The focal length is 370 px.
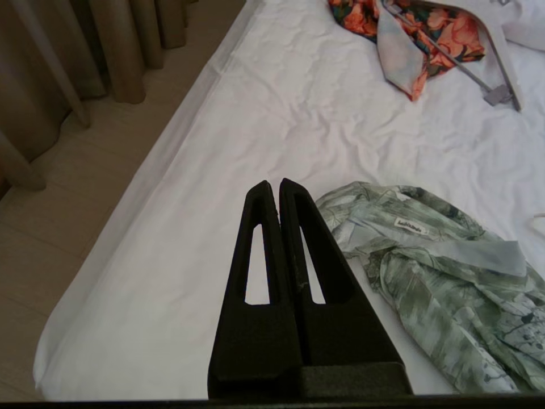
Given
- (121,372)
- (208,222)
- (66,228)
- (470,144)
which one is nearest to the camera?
(121,372)

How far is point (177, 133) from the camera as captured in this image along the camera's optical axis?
0.695m

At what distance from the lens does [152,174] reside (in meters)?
0.645

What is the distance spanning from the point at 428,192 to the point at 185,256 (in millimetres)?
426

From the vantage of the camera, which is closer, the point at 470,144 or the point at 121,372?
the point at 121,372

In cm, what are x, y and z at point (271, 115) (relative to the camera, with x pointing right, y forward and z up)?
(-0.4, 74.9, 18.2)

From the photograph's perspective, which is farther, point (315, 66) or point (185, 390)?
point (315, 66)

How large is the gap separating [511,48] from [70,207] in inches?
55.35

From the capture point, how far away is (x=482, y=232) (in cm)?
63.7

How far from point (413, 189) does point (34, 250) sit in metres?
1.183

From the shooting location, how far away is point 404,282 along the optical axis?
1.862 feet

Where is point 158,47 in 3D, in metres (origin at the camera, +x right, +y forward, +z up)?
(-0.491, 1.524, 0.671)

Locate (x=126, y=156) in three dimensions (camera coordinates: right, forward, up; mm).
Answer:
(-575, 1394, 190)

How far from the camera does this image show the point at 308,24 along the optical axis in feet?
2.955

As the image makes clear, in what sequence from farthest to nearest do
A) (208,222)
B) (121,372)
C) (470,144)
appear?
1. (470,144)
2. (208,222)
3. (121,372)

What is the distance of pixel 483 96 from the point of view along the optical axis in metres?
0.859

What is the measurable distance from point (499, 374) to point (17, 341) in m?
1.212

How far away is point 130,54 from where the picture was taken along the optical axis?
1.265 metres

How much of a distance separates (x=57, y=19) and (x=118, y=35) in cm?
23.9

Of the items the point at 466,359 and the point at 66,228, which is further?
the point at 66,228

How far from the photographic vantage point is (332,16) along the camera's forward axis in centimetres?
92.3

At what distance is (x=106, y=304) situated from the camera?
53.3 centimetres

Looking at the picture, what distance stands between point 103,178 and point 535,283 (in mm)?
1306
